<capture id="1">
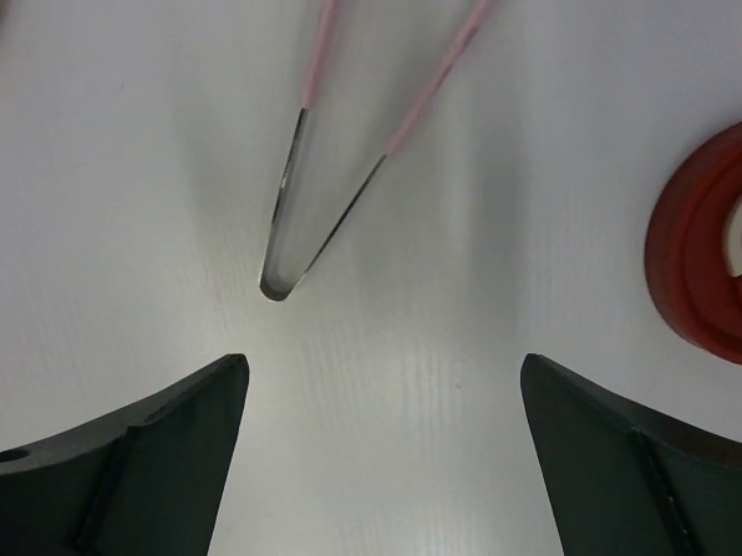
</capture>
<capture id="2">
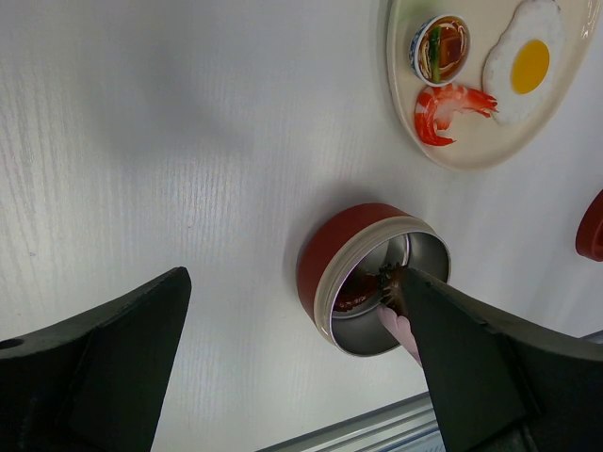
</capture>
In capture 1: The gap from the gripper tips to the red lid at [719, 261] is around 171 mm.
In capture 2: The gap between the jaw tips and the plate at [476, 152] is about 239 mm.
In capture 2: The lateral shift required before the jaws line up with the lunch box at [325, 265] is 17 mm right.
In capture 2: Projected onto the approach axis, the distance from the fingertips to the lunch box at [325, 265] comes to 63 mm.
